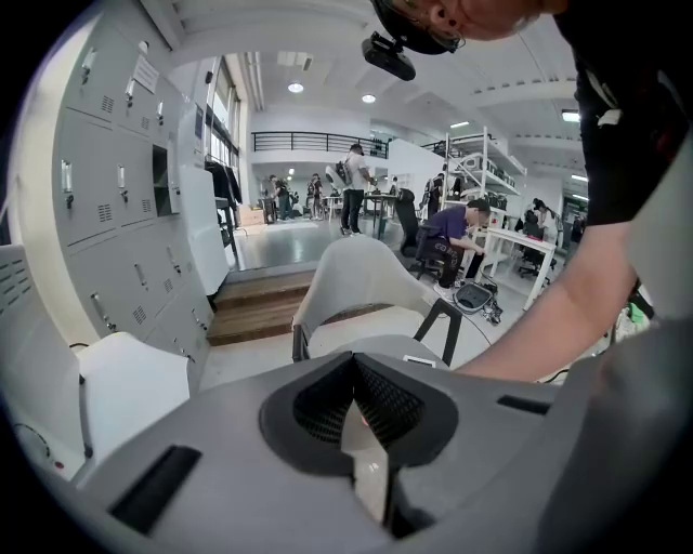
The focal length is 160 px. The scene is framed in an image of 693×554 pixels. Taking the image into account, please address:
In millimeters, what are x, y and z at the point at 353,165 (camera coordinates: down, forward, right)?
(-1687, 2243, 90)

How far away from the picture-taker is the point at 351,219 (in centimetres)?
265.4

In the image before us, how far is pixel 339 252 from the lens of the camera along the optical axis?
0.57 meters

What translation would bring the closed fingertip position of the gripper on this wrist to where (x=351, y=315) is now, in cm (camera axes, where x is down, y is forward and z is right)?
(29.6, 124.7, 2.3)

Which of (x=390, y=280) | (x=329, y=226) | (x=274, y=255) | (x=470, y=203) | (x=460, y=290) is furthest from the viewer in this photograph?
(x=329, y=226)

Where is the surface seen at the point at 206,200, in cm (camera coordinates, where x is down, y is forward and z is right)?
(-62.7, 106.1, -120.0)

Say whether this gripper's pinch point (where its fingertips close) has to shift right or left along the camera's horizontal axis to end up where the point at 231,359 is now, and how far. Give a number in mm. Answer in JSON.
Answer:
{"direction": "left", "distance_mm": 806}

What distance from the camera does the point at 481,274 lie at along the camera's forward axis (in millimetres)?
1820

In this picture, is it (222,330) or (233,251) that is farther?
(233,251)

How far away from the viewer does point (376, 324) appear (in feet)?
4.26

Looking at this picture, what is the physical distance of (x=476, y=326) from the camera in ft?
3.90

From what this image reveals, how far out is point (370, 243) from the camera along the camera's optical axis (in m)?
0.60

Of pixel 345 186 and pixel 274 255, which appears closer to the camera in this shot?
pixel 274 255

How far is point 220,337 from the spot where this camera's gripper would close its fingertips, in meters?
1.33

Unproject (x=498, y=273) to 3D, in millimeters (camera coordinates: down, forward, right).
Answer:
(-18, 2158, 2517)

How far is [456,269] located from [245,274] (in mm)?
2176

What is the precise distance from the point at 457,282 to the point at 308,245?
2.08m

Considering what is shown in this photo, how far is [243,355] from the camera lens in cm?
95.3

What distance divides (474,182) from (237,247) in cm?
366.0

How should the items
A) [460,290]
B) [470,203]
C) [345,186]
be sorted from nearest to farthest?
[470,203], [460,290], [345,186]

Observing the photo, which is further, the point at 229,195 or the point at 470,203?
the point at 229,195

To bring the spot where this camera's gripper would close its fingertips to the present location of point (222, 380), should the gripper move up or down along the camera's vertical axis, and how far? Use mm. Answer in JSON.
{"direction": "down", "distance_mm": 609}

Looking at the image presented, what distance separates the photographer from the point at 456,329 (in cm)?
44.1

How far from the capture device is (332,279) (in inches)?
22.22

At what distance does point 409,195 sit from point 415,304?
5.523 feet

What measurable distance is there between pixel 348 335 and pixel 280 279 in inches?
33.85

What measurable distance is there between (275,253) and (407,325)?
69.44 inches
